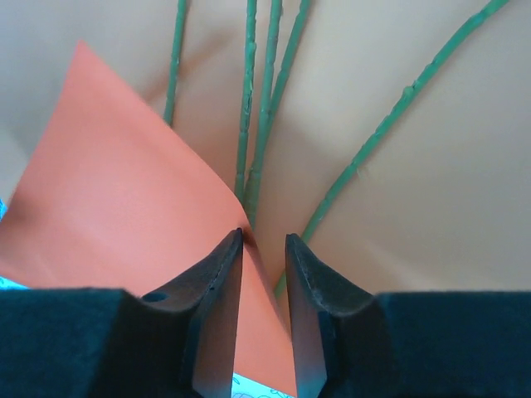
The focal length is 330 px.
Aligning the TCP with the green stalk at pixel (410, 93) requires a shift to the right.
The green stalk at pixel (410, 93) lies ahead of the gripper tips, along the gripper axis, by 5.0 centimetres.
